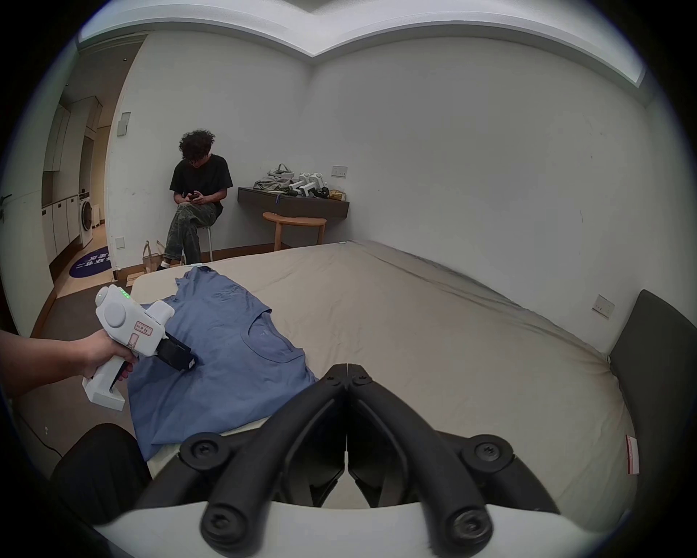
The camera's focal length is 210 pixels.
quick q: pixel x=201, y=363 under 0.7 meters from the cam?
yep
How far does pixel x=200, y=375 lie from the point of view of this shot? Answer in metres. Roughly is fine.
0.31
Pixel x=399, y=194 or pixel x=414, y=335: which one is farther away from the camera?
pixel x=399, y=194
